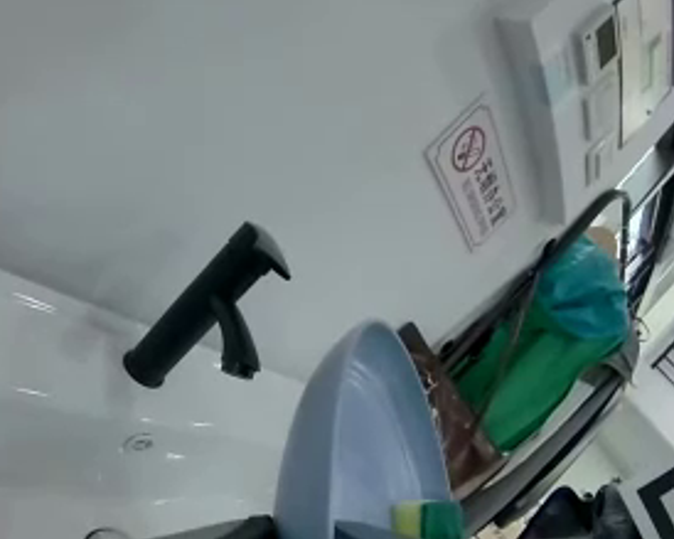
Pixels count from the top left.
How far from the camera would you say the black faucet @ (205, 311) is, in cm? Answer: 30.0 cm
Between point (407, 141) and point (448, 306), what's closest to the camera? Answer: point (407, 141)
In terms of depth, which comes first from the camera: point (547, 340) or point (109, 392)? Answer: point (109, 392)
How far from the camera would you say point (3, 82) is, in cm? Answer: 20.6 cm
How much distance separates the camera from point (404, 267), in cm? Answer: 59.0 cm
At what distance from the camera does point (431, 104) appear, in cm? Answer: 44.4 cm
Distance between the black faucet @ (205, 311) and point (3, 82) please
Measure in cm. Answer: 24.6 cm
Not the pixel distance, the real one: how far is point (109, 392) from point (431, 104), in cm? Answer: 46.7 cm
